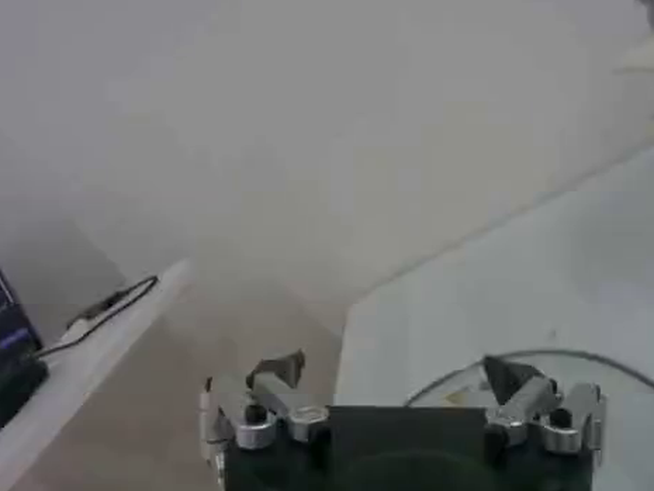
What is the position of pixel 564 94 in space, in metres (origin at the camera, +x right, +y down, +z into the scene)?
(0.315, -0.200, 0.585)

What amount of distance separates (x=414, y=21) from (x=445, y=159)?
0.603 ft

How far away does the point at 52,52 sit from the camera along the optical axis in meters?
0.66

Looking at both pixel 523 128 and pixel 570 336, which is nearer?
pixel 570 336

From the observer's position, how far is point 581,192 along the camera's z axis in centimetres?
59.8

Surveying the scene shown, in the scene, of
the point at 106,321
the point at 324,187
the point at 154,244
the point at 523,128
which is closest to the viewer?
the point at 106,321

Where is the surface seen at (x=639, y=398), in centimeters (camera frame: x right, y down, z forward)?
(22.3, 11.0, 30.9)

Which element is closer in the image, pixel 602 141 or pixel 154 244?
pixel 602 141

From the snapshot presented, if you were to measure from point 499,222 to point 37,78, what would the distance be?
0.69 m

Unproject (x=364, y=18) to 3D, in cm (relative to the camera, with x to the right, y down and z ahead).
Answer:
(4.9, -28.8, 58.7)

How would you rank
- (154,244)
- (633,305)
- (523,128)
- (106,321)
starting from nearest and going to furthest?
(633,305)
(106,321)
(523,128)
(154,244)

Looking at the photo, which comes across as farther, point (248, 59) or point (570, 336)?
point (248, 59)

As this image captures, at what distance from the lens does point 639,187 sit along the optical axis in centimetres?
52.6

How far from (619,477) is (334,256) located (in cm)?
50.6

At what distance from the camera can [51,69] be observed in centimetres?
67.4

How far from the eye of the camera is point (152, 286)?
0.60 m

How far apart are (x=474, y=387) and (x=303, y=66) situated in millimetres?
455

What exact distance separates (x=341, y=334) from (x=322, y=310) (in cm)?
5.5

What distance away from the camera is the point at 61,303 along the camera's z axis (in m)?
0.84

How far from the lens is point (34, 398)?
44.7 centimetres

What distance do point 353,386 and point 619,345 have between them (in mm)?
291

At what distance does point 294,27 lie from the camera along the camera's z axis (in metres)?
0.60

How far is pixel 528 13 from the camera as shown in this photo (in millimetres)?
555
